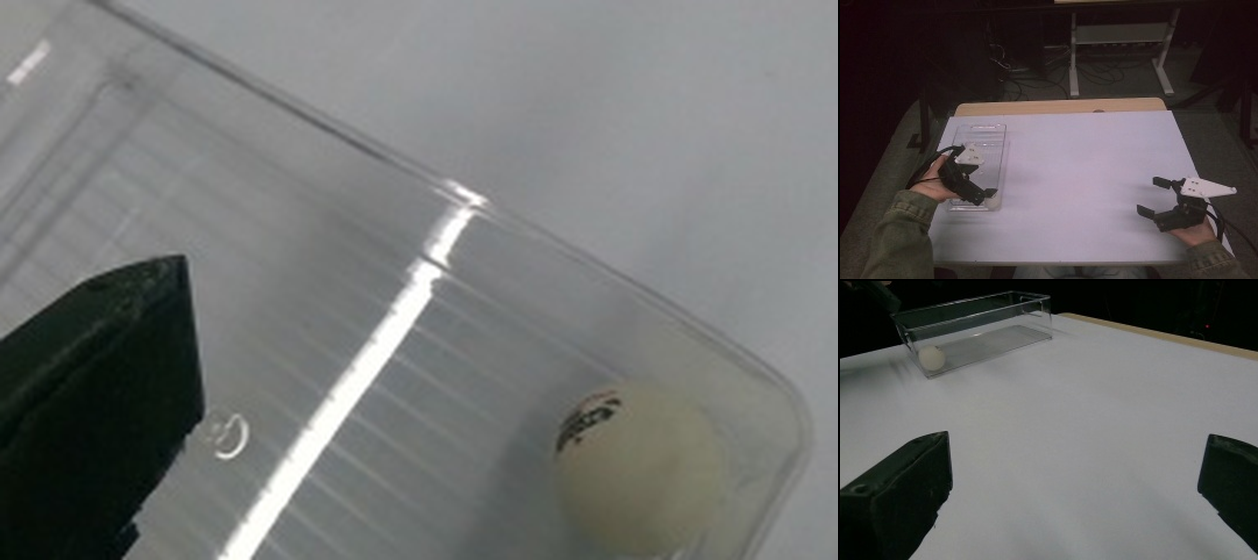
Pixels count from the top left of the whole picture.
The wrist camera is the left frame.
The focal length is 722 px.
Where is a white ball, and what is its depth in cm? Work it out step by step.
Position in the image: (637, 468)
Opposite edges: (628, 381), (654, 555)
Apparent span = √((654 − 628)² + (555 − 381)²) = 176 px
True span ≈ 3.8 cm
Distance = focal length × true span / apparent span = 722 × 3.8 / 176 = 15.6 cm
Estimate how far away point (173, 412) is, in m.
0.081
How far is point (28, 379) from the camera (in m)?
0.061
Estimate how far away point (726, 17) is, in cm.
23.7
